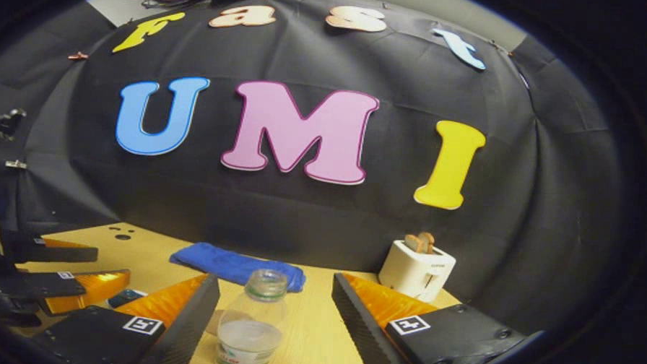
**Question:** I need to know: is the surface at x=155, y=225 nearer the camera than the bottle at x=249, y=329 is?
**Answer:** No.

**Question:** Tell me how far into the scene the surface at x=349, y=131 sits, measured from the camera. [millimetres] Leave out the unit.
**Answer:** 567

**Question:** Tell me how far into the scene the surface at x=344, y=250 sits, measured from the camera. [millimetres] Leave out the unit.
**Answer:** 640

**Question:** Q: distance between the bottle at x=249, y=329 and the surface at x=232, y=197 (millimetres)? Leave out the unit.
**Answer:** 497

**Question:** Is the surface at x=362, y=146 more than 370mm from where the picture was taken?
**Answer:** Yes.

